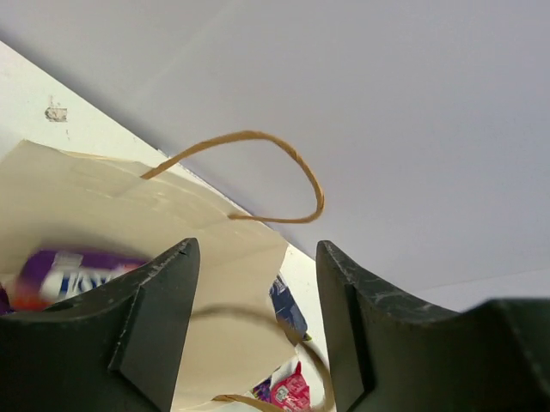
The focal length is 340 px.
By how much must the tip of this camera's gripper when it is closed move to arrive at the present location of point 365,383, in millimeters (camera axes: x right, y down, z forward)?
(27, 22, -75)

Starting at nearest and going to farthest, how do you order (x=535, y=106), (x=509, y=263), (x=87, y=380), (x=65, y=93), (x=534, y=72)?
(x=87, y=380) < (x=534, y=72) < (x=535, y=106) < (x=65, y=93) < (x=509, y=263)

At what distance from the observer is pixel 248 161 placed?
579 millimetres

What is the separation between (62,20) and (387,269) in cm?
79.0

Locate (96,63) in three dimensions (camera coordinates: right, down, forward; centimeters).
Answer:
(-23.3, -19.8, 45.2)

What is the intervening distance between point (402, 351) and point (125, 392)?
0.063 meters

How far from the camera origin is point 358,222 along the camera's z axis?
2.256 ft

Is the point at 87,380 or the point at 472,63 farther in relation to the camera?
the point at 472,63

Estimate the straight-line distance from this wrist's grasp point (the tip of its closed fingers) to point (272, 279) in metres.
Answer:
0.141

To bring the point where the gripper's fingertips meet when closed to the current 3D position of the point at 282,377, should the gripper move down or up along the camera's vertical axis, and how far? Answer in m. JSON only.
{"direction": "down", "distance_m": 0.287}

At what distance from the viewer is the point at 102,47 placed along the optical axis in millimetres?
432

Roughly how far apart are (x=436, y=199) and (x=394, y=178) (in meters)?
0.100

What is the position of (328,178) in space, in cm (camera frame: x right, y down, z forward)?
(10.5, -5.4, 59.0)

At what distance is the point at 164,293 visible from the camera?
0.102m

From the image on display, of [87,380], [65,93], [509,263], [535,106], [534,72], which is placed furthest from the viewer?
[509,263]

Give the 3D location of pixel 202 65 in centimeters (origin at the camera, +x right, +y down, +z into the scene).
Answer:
(-8.7, -18.8, 44.0)

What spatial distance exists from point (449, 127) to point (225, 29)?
0.332m

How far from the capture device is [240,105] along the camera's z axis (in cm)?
48.5

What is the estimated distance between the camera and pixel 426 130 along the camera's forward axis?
484 mm

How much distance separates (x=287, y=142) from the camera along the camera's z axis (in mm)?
532

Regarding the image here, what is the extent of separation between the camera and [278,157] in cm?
56.3

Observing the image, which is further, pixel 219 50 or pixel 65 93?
pixel 65 93

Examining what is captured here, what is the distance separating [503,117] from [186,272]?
0.498m

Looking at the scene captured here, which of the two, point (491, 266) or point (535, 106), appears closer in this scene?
point (535, 106)

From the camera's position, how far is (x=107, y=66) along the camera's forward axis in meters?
0.454

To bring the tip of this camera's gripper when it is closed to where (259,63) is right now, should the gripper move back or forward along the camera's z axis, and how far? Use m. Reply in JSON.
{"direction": "forward", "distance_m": 0.280}

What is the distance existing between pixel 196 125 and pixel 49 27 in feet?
0.713
